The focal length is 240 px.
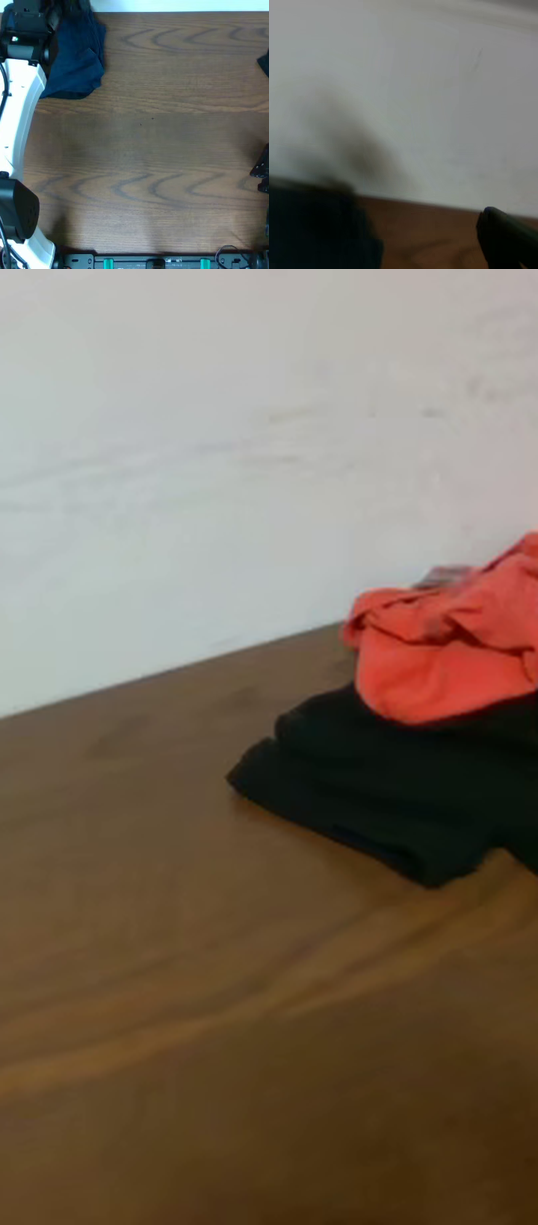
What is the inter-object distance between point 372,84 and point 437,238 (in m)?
0.32

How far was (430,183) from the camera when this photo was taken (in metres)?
0.45

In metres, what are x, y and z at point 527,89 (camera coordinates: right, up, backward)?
(0.147, 0.054, -0.317)

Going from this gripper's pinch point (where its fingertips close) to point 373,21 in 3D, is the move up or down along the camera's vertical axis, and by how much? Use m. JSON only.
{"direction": "up", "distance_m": 0.150}

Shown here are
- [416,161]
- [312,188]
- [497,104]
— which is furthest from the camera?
[312,188]

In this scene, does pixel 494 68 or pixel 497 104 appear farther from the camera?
pixel 497 104

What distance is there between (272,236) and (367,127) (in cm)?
19.2

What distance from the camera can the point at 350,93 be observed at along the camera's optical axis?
0.998ft

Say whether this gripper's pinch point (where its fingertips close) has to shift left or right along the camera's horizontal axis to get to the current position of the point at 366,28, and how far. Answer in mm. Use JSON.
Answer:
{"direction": "left", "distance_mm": 23}

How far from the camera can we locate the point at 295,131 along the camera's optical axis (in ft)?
1.12

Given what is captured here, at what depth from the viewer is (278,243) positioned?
28.7 centimetres

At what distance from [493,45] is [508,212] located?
0.39m

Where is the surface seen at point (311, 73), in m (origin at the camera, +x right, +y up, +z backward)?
(-0.111, 0.074, -0.279)

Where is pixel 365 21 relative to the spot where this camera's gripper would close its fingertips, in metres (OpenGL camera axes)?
(-0.023, 0.150, -0.152)

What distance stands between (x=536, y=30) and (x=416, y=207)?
13.96 inches

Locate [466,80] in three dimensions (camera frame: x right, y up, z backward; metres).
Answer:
(0.073, 0.064, -0.304)

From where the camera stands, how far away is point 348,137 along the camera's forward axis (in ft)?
1.18

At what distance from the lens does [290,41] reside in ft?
0.82

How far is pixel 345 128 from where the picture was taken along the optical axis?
1.128 feet

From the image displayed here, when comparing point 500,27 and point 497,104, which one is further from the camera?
point 497,104

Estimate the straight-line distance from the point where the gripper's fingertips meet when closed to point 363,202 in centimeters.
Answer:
38.9

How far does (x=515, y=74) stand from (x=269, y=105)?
31.1 centimetres

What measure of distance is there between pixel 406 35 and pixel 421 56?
0.03 metres

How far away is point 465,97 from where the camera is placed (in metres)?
0.32

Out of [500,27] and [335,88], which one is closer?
[500,27]

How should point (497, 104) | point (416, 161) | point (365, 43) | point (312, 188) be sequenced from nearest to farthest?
point (365, 43) → point (497, 104) → point (416, 161) → point (312, 188)

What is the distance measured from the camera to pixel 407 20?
0.25m
